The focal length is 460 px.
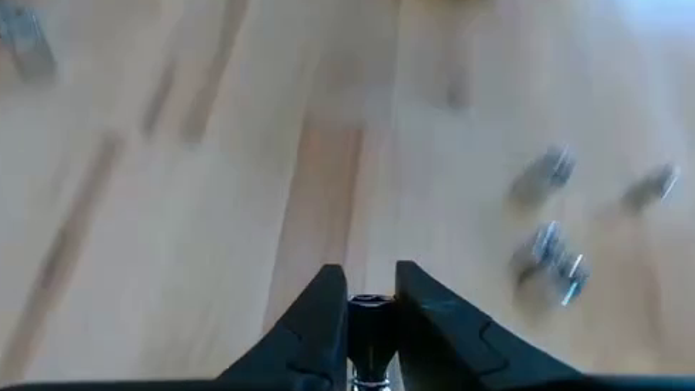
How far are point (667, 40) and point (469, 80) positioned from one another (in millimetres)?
163

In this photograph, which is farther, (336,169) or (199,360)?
(336,169)

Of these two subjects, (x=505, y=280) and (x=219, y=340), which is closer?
(x=219, y=340)

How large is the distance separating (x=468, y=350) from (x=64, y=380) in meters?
0.151

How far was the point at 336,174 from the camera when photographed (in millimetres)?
216

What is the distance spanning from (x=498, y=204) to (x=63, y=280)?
0.631ft

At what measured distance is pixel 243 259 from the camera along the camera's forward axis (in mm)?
187

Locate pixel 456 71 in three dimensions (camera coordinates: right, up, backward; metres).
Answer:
(0.062, 0.070, -0.264)

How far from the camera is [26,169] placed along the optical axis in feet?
0.608

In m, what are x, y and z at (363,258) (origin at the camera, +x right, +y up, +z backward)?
(0.007, -0.027, -0.199)

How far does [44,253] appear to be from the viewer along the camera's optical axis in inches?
6.75

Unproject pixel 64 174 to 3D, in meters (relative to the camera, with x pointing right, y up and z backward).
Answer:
(-0.119, 0.009, -0.188)

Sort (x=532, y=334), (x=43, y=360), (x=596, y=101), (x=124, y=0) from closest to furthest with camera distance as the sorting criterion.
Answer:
(x=43, y=360)
(x=532, y=334)
(x=124, y=0)
(x=596, y=101)

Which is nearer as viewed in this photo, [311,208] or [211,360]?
[211,360]

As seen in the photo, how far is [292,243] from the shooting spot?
0.195 metres

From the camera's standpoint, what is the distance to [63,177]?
0.187m

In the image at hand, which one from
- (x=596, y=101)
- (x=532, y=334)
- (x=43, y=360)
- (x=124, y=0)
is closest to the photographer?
(x=43, y=360)

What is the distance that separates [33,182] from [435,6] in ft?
0.783

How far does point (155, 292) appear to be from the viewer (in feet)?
0.570

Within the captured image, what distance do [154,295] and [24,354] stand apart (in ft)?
0.153

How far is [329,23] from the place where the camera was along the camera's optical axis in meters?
0.262

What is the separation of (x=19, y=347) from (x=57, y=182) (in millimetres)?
67

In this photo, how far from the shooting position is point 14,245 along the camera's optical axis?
0.559 ft
